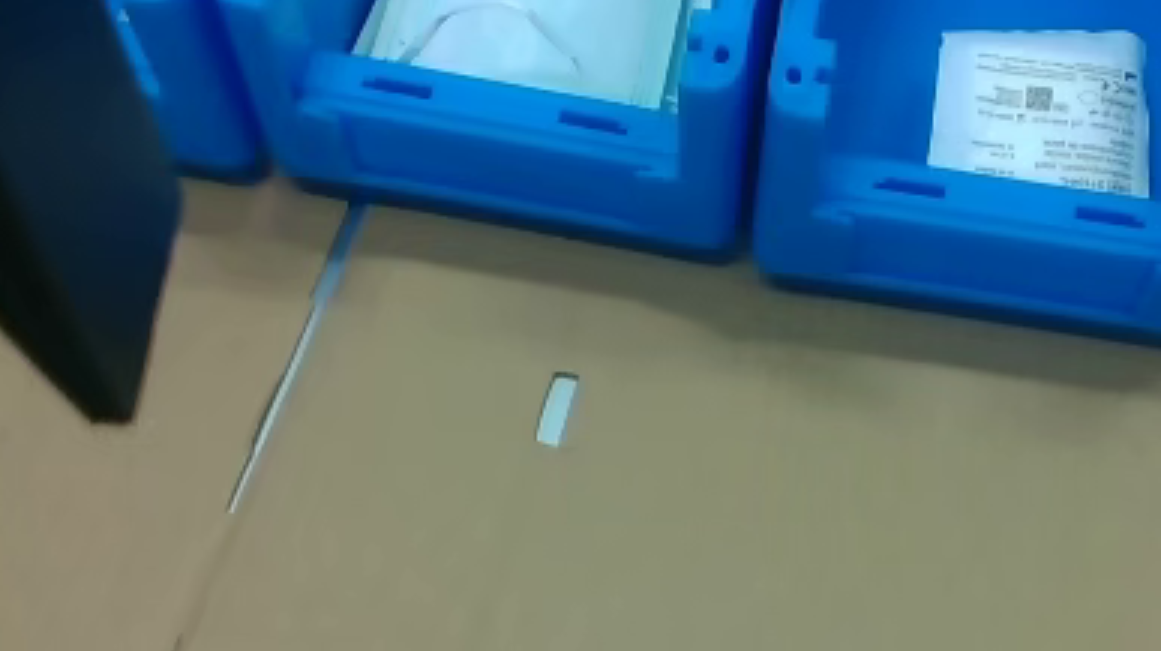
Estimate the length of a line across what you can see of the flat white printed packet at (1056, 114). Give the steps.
Real size ≈ 7.0 cm
Opposite edges: (934, 114), (1147, 114)
Apparent size = 1147 - 934 = 213 px
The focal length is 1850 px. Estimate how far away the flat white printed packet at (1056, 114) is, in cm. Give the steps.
Depth = focal length * real size / apparent size = 1850 * 7.0 / 213 = 60.8 cm
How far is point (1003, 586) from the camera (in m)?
0.543
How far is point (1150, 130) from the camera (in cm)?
60.9
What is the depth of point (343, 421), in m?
0.559
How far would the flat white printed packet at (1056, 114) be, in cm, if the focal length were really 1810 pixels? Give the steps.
Depth = focal length * real size / apparent size = 1810 * 7.0 / 213 = 59.5 cm
